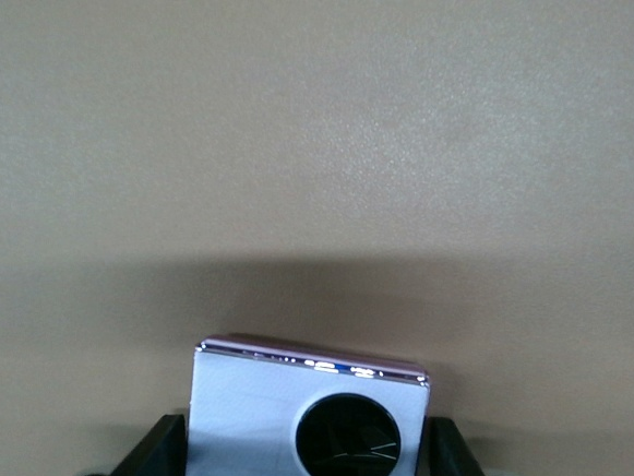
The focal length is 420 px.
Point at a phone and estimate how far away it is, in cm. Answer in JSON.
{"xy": [306, 431], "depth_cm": 12.4}
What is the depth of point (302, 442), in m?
0.124
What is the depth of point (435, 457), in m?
0.137
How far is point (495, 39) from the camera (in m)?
0.124
